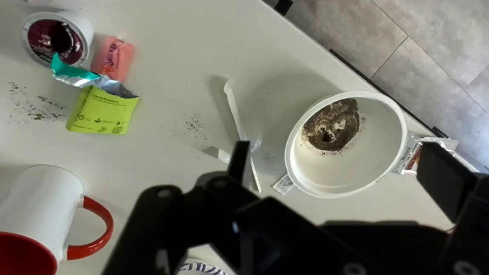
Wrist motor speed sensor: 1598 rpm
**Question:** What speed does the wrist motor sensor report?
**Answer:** The wrist motor sensor reports 1598 rpm.

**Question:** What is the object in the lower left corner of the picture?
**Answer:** It is a white mug with a red handle and a red inside.

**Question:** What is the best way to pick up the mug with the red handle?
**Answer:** Grip its handle, keeping it upright.

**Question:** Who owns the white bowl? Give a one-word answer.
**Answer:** Unknown

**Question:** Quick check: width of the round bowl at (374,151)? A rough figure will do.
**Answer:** Width-wise, the round bowl at (374,151) comes in at 6 inches.

